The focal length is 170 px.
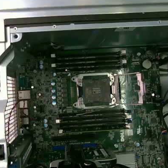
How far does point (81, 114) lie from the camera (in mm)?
361

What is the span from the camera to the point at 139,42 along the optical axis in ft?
1.17

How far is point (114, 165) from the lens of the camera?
11.5cm

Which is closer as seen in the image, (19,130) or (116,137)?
(19,130)

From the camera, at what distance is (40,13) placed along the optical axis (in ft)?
1.24

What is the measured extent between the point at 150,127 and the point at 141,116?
1.21 inches

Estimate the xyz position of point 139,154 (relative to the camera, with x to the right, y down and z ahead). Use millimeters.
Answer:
(119, 154, 378)

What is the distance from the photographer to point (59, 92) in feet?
1.18

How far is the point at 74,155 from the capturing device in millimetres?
137

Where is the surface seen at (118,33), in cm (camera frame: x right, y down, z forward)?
(5.1, -7.5, 25.7)

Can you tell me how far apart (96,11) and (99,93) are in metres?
0.19

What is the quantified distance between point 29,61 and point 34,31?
15.3cm

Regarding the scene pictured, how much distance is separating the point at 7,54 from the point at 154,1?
365 millimetres

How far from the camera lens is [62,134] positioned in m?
0.35

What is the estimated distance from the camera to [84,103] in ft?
1.19

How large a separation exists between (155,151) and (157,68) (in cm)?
18.1

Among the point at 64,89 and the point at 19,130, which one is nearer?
the point at 19,130

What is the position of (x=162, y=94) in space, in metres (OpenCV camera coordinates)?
(0.175, 0.025, 0.402)

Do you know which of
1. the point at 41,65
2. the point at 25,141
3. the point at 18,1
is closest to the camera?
the point at 25,141

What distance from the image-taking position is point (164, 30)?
262mm

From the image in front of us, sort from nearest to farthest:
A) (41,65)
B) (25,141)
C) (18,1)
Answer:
(25,141), (41,65), (18,1)
